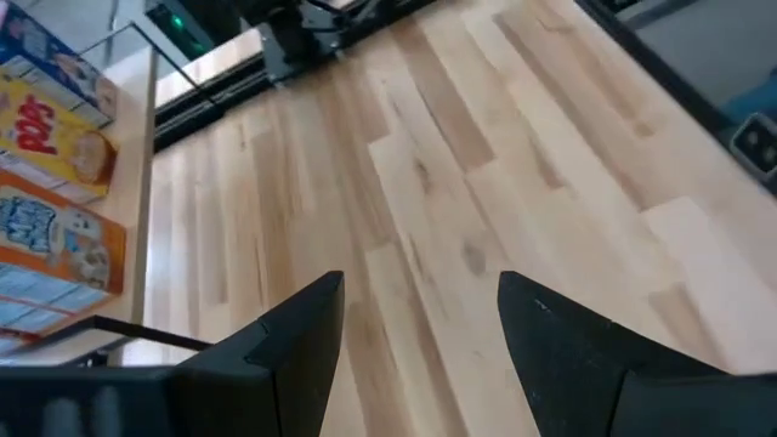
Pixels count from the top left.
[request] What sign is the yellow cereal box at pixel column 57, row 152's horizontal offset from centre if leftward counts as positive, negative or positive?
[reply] positive
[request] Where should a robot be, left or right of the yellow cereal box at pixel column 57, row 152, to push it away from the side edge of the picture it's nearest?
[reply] left
